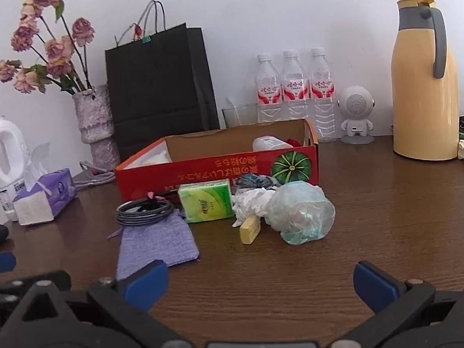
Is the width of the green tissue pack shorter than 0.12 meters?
yes
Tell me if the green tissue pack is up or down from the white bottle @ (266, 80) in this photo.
down
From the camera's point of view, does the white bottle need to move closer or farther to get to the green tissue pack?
closer
